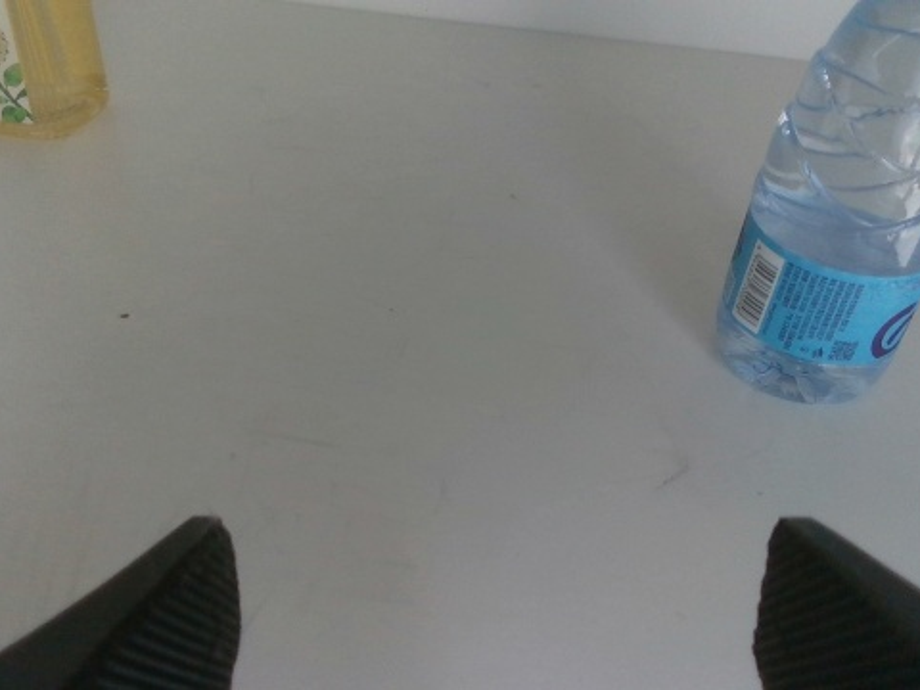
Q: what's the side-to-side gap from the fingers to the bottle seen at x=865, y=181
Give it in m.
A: 0.115m right
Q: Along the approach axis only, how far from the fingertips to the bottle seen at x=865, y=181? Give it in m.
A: approximately 0.164m
